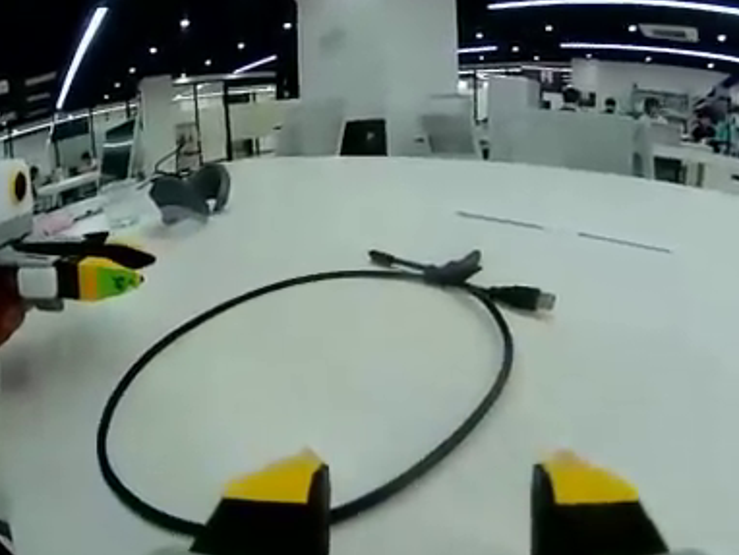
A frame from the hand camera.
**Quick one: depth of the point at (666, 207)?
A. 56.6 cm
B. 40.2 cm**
A

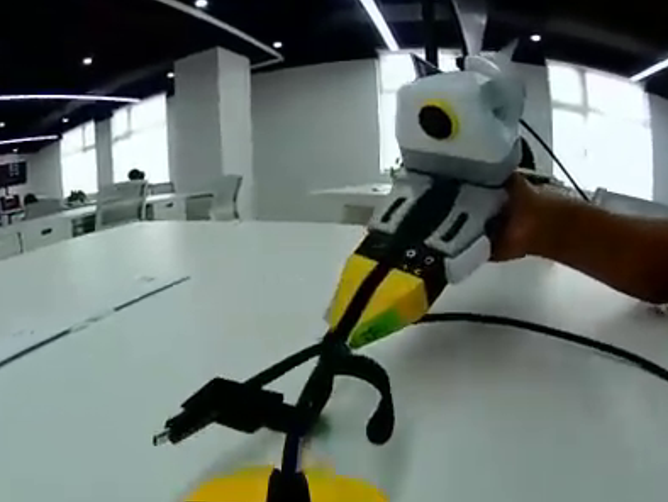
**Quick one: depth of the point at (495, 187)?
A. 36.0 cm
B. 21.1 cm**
B

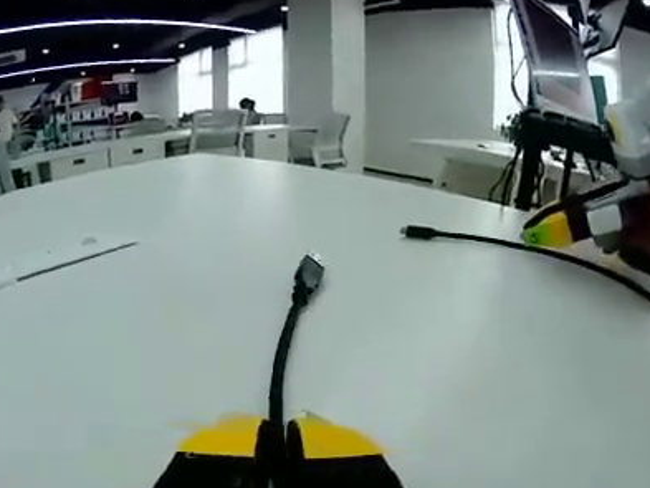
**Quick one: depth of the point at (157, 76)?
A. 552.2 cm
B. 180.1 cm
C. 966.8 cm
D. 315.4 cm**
A

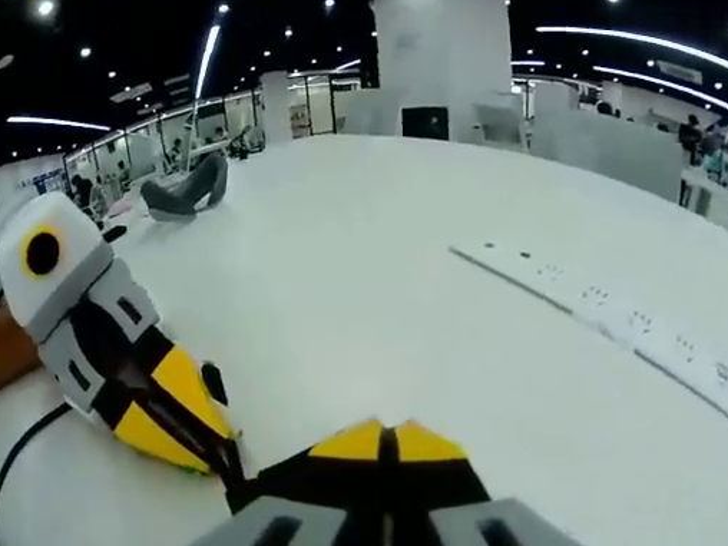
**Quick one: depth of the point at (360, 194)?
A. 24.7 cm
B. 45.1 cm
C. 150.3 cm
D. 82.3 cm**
B

